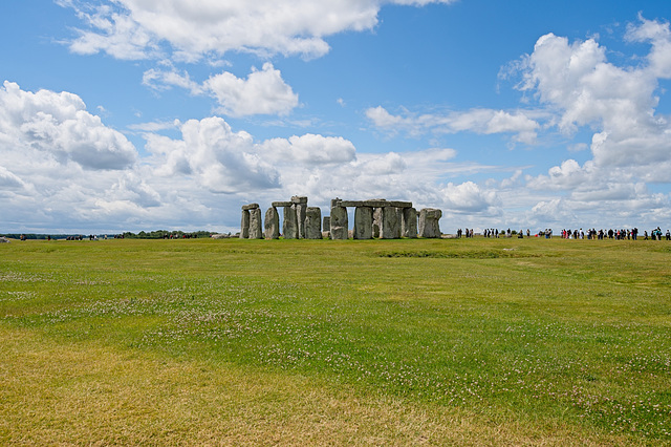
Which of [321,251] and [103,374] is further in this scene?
[321,251]

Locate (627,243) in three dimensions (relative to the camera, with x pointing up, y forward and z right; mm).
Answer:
(-2036, 45875, 29085)

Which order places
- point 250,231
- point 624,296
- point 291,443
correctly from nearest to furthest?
point 291,443 < point 624,296 < point 250,231

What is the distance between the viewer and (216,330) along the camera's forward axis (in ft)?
38.2

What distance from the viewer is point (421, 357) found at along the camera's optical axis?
9562 millimetres

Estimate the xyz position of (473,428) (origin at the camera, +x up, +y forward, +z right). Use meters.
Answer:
(-3.03, 6.80, 2.04)

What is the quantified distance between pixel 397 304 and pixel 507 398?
7.40 metres

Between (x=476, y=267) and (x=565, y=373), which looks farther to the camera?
(x=476, y=267)

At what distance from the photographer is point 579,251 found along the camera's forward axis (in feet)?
130

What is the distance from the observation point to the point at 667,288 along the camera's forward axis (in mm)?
20859

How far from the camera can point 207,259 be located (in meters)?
34.2

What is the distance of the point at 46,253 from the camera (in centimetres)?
3966

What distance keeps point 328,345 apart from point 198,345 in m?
2.96

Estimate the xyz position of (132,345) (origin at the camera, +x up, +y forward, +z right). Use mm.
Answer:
(-2812, 10602, -4670)

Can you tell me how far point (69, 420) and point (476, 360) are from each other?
7.32 m

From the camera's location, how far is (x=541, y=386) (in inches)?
324

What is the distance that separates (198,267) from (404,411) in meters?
23.1

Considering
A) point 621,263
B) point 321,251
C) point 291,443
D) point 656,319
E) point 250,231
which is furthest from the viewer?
point 250,231

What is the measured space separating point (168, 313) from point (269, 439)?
27.4 feet

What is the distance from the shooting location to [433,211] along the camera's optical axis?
61094 millimetres

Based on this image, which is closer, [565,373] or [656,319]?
[565,373]

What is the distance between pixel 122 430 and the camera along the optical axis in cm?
665

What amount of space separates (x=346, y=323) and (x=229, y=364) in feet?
12.6
